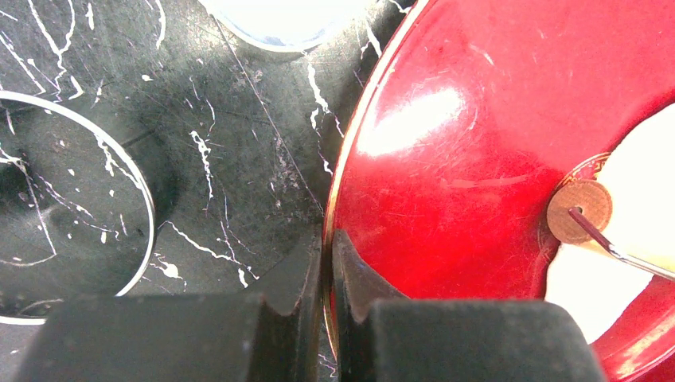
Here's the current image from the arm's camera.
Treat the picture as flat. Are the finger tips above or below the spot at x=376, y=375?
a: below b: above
b
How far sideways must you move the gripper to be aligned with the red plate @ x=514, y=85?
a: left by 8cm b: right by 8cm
b
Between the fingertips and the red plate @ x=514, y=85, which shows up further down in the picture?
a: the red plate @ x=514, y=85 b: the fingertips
b
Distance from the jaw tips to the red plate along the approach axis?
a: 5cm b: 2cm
a
